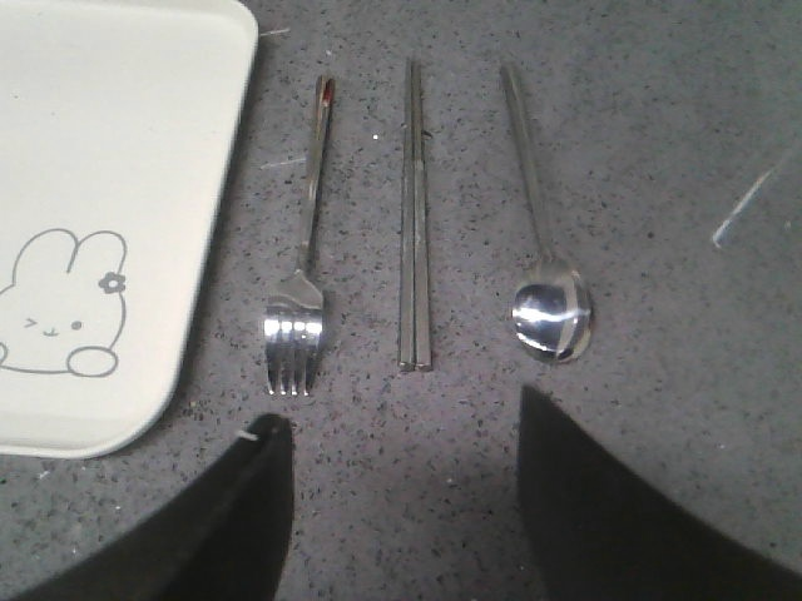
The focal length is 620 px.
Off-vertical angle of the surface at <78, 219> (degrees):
90
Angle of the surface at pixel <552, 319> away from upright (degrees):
89
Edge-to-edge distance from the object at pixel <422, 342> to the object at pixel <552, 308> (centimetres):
3.8
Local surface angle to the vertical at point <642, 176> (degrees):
90
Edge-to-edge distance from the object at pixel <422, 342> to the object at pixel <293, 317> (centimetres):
4.0
